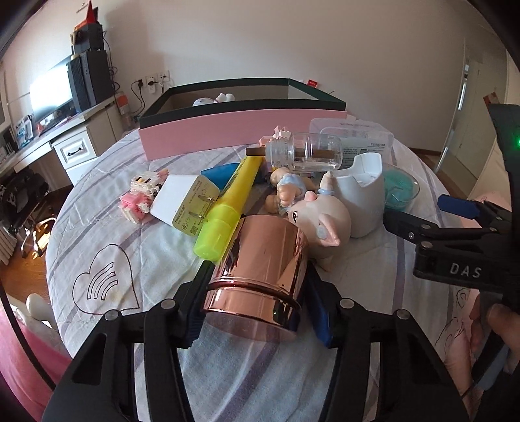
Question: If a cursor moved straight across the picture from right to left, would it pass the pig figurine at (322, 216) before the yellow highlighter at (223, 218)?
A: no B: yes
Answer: B

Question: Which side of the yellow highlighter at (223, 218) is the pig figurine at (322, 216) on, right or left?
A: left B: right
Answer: B

